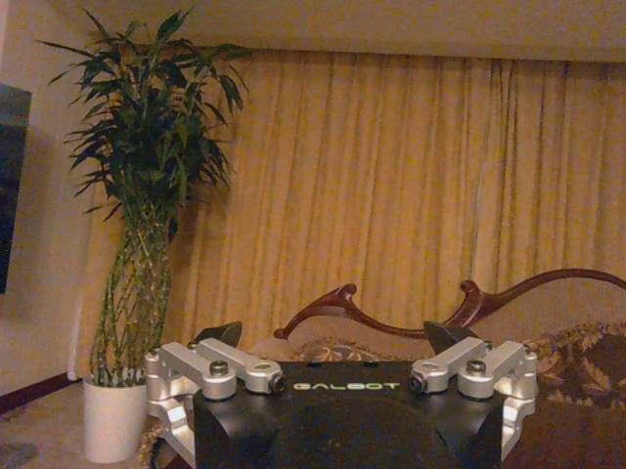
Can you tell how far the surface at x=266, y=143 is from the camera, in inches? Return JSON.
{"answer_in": 97.5}
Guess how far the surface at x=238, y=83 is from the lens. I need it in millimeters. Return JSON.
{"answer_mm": 2499}
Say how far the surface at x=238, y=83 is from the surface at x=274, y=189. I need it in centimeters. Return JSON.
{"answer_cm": 73.8}
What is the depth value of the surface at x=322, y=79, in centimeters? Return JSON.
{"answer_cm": 246.3}
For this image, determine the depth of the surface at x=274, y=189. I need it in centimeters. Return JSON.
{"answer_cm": 245.3}
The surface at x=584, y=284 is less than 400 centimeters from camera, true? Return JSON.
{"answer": true}
